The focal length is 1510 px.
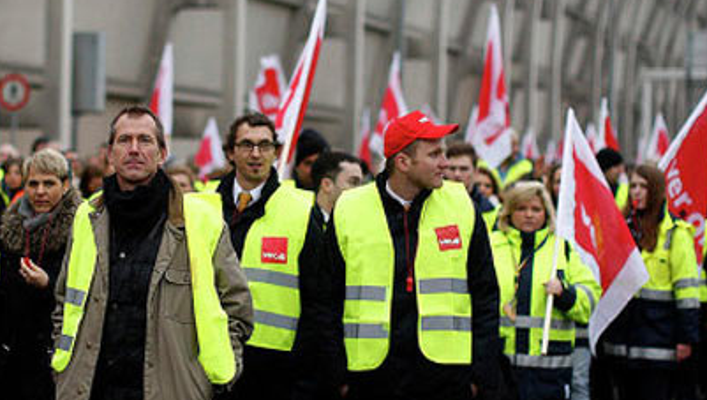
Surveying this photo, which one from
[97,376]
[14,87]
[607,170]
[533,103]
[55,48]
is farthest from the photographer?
[533,103]

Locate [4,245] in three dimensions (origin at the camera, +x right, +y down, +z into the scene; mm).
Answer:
(-1658, 217, 7109)

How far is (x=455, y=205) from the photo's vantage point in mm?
6207

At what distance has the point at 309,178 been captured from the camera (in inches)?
351

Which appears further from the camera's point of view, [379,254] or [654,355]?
[654,355]

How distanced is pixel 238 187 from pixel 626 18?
5475 cm

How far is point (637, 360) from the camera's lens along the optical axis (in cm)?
899

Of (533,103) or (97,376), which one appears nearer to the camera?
(97,376)

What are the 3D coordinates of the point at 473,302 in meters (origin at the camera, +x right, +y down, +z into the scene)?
(0.49, 0.41, 6.15)

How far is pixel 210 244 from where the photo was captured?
17.7ft

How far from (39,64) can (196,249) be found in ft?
68.1

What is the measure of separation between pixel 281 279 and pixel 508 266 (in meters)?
2.18

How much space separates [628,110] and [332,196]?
55.3 metres

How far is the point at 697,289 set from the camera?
9174 millimetres

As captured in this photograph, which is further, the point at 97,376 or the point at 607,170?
the point at 607,170

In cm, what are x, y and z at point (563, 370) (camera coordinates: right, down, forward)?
(120, 98, 867)

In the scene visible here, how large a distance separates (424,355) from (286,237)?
1.16 m

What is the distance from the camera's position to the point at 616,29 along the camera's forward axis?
5639 cm

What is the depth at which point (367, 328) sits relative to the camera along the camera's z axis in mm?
6021

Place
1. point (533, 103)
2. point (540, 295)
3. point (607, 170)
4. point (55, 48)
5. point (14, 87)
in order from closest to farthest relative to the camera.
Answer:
1. point (540, 295)
2. point (607, 170)
3. point (14, 87)
4. point (55, 48)
5. point (533, 103)

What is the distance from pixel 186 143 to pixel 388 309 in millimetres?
24239

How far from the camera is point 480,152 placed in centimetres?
1533

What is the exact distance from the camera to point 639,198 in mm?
9332
